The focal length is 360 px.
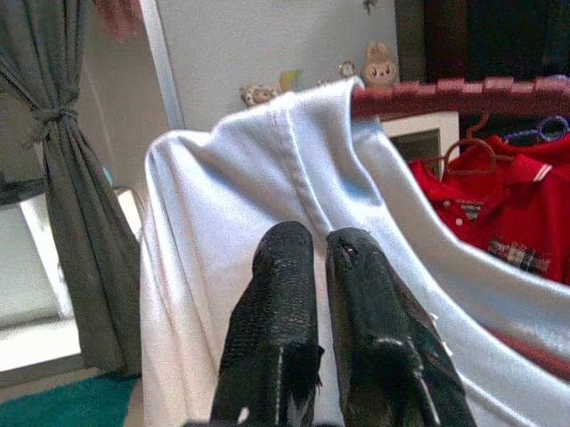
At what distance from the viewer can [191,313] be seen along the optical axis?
149mm

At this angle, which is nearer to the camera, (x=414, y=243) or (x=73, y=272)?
(x=414, y=243)

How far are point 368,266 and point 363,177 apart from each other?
61 millimetres

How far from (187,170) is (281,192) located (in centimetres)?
4.1

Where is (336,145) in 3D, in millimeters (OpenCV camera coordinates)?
(18, -24, 128)

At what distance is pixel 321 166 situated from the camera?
0.13 metres

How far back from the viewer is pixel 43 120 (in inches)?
40.49

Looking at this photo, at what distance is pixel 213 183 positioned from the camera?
0.457 ft

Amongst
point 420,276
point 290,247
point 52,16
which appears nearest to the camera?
point 290,247

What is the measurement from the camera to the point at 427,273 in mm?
116

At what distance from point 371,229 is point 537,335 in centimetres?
6.5

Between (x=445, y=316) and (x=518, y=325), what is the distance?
0.03 metres

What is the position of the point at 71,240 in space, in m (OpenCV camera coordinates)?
(-0.651, 0.083, 1.089)

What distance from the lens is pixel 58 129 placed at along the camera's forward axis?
1.05m

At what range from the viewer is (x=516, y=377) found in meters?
0.10

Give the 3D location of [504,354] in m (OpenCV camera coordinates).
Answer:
(0.065, 0.042, 0.107)

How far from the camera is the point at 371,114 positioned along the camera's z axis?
0.13 metres

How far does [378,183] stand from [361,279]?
71 millimetres

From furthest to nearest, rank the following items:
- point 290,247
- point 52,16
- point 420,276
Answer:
point 52,16
point 420,276
point 290,247

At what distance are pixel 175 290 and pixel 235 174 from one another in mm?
56

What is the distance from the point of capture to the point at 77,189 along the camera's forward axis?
3.542ft

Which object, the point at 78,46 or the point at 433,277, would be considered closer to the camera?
the point at 433,277
